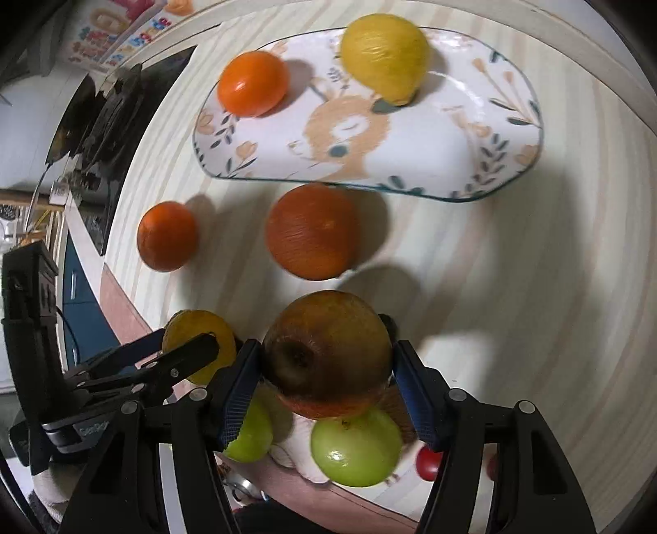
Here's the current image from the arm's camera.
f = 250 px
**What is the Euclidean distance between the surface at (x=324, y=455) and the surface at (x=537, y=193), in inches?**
approximately 8 inches

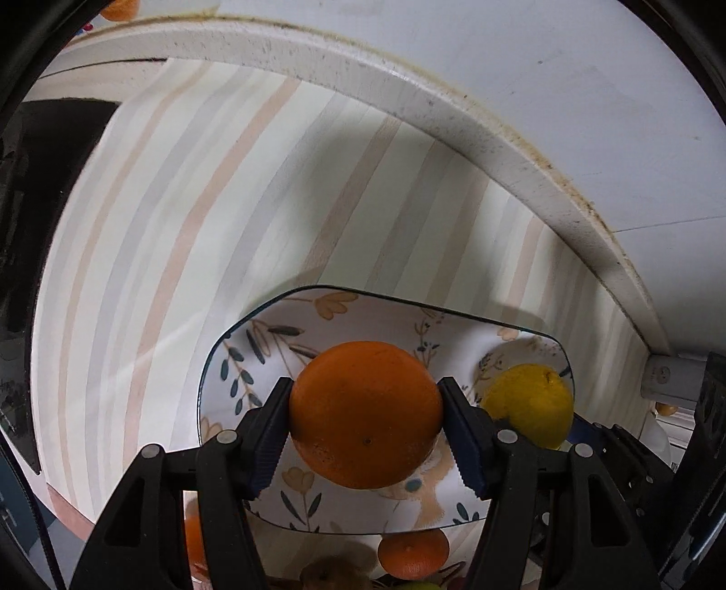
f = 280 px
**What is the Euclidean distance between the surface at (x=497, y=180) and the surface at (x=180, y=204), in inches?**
approximately 9 inches

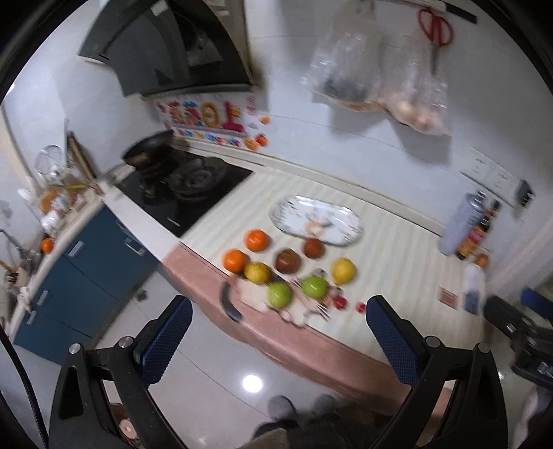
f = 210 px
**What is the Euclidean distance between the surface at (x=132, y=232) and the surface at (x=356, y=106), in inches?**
approximately 32 inches

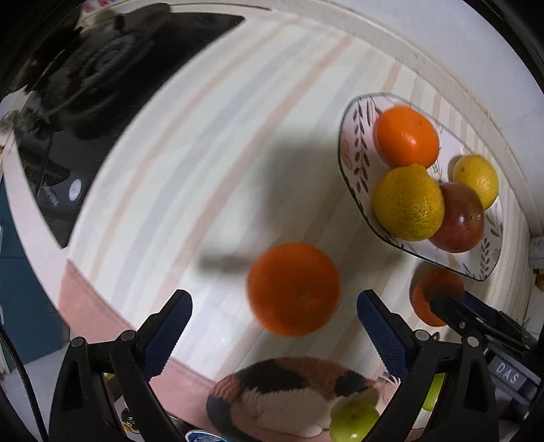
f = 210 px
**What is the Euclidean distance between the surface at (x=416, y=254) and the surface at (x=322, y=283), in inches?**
approximately 4 inches

